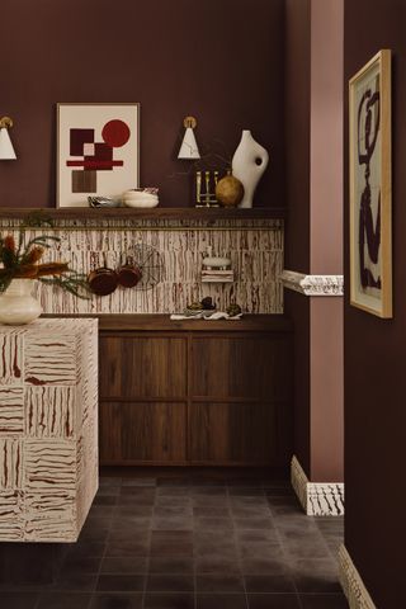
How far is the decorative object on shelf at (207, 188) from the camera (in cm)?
547.7
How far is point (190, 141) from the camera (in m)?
5.426
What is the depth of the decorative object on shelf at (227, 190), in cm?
531.8
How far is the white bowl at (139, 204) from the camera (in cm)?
529.7
